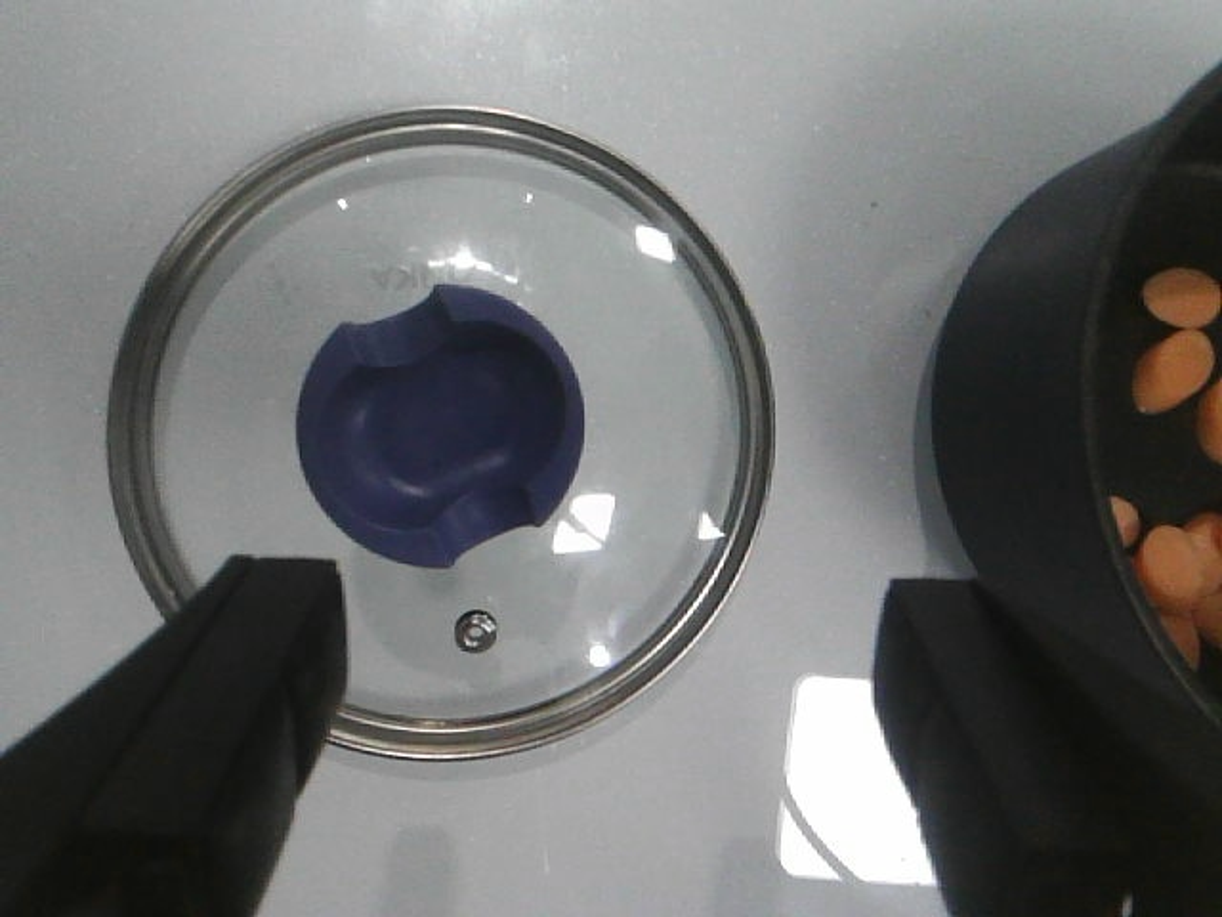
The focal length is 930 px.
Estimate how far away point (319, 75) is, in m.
0.259
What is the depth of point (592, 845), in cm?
25.7
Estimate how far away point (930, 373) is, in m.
0.272
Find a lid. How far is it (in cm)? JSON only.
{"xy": [440, 354], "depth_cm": 20.8}
